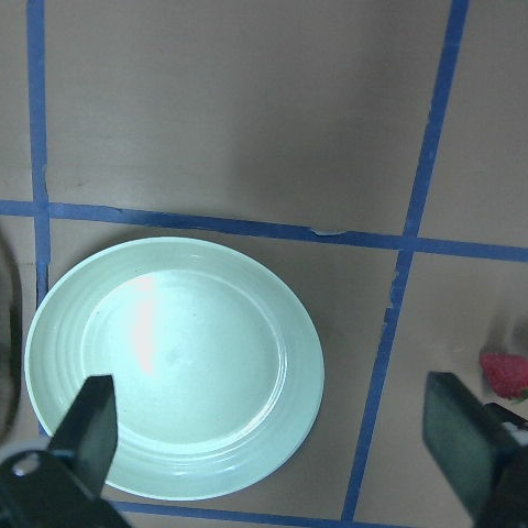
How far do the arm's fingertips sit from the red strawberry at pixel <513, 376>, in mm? 251 mm.
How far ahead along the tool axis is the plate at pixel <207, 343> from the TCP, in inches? 7.3 in.
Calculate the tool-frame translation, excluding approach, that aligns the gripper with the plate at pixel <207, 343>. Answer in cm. Left: 3.2 cm, then down: 5.6 cm.
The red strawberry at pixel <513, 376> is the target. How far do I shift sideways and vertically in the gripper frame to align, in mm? Right: 170 mm, then down: 72 mm.
